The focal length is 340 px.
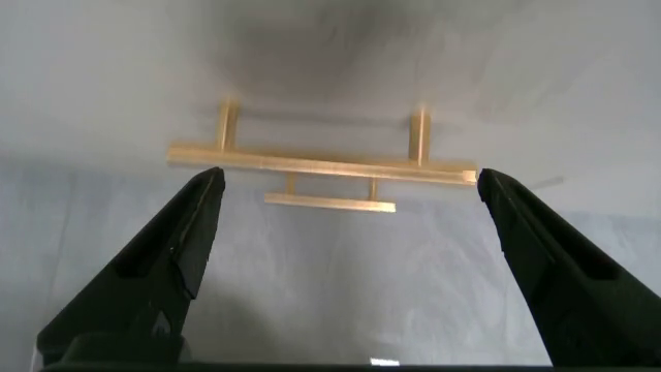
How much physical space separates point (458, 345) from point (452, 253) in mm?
153

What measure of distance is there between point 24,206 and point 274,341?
48.1cm

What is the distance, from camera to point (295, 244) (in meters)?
0.590

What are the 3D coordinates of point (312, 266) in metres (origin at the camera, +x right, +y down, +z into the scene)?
(-0.029, 0.139, 0.588)

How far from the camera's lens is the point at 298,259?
23.21 inches

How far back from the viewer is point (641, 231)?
535 millimetres

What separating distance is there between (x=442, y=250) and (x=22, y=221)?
713 mm

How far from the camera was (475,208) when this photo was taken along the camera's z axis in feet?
1.897

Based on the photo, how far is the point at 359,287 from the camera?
0.583m

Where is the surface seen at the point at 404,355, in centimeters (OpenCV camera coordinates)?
(12.6, 28.4, 56.5)

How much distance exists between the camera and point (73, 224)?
55.9 centimetres

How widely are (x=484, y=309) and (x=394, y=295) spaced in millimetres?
154

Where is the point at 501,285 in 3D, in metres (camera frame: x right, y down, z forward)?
(0.292, 0.169, 0.571)

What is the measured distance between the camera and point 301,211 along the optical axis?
23.23 inches

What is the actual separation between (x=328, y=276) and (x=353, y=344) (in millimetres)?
121

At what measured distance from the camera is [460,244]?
0.578m

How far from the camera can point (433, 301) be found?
22.65 inches

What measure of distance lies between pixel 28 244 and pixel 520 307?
842 mm
